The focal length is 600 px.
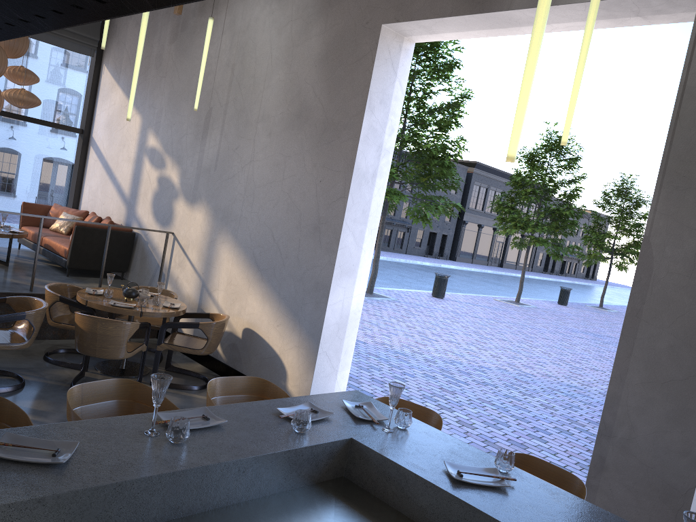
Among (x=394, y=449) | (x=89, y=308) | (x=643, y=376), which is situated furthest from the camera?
(x=89, y=308)

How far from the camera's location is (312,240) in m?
5.93

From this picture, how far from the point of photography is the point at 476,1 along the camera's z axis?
4806 millimetres

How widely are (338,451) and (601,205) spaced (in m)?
27.8

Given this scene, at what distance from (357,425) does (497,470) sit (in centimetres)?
66

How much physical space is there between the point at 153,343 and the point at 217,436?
18.1 feet

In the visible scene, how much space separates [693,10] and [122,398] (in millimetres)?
4249

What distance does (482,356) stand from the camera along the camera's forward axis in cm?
1118

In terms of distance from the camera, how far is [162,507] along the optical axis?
6.70 ft

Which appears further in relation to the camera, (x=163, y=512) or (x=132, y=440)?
(x=132, y=440)

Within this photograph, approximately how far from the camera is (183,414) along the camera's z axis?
254 centimetres

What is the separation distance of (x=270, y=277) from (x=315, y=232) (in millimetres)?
796

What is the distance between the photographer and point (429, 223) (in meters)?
15.5

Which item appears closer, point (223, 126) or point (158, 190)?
point (223, 126)

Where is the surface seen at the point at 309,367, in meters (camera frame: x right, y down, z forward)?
(-0.37, 1.03, 5.81)

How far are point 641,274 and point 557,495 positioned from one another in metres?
1.85

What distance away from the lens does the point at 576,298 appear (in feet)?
111

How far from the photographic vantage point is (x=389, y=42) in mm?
5618

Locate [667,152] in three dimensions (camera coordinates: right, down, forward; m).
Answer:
(1.98, -0.67, 3.74)

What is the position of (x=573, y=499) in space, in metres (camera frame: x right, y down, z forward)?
(0.92, 0.98, 2.47)

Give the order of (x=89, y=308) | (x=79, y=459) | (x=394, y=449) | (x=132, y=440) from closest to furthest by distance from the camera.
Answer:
1. (x=79, y=459)
2. (x=132, y=440)
3. (x=394, y=449)
4. (x=89, y=308)

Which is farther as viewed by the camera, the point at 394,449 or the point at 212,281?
the point at 212,281

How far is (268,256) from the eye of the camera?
20.9 ft
